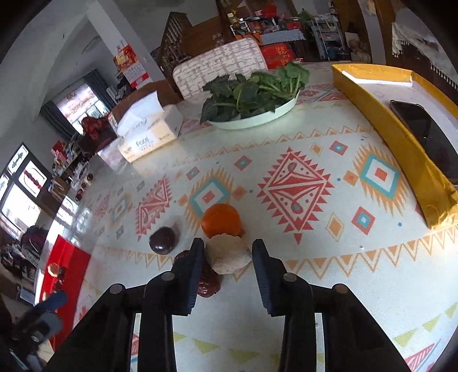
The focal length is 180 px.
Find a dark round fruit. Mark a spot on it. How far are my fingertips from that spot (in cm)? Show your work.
Where the fingertips would meet: pixel (227, 246), depth ~ 12.9 cm
Dark round fruit: pixel (163, 242), depth ~ 15.6 cm
Forward = object depth - fingertip depth = 15.6 - 12.9 = 2.7 cm
Right of the fingertips ~ -6.1 cm
Down from the fingertips ~ 0.6 cm
Distance = sqrt(forward**2 + right**2 + down**2) = sqrt(2.7**2 + (-6.1)**2 + 0.6**2) = 6.7 cm
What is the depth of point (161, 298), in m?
0.062
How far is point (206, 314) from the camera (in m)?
0.118
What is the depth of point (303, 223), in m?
0.132
